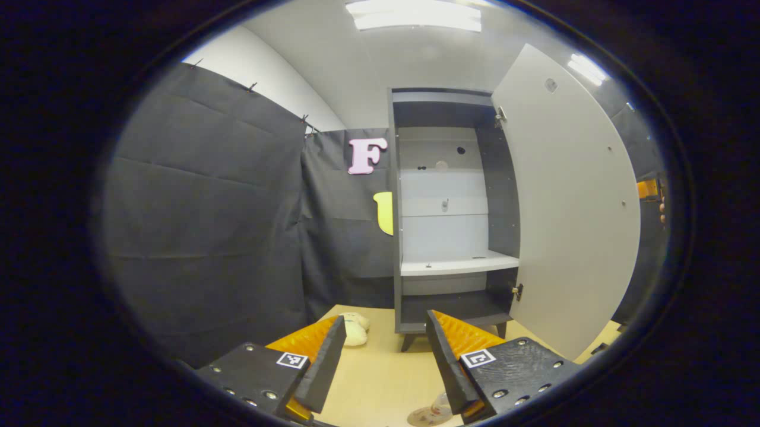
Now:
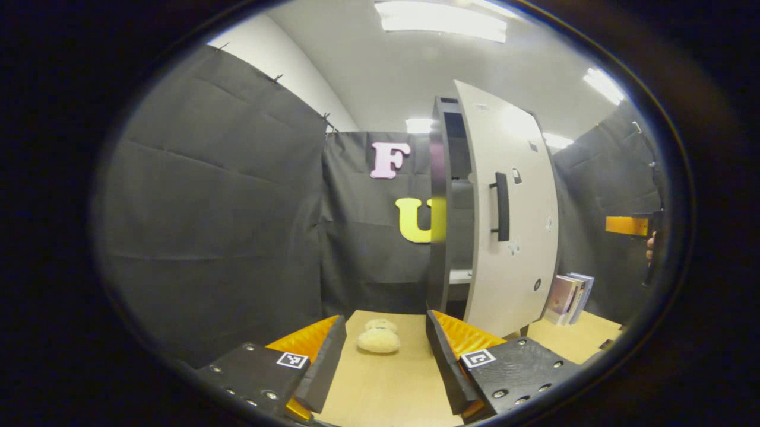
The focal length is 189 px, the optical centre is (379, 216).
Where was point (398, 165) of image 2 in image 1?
[375, 160]
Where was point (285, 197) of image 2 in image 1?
[264, 198]
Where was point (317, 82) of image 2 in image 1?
[299, 84]
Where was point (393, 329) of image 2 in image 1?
[361, 322]
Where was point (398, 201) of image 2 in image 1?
[375, 196]
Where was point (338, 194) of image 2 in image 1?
[317, 193]
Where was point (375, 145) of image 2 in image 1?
[352, 142]
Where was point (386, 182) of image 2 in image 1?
[363, 178]
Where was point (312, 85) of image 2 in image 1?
[293, 87]
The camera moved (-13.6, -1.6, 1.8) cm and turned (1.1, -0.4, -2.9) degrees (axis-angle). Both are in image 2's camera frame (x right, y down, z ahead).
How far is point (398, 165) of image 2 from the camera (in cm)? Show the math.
In image 1: (375, 160)
Lens distortion: too large to triangulate
Depth ≈ 135.3 cm
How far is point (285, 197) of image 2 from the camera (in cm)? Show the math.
In image 1: (264, 198)
Lens distortion: too large to triangulate
Depth ≈ 93.9 cm
